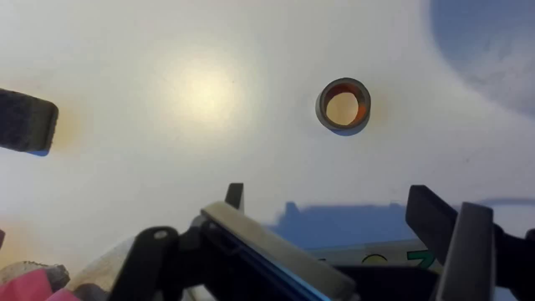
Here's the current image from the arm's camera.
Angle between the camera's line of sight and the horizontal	88°
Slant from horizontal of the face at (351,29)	0°
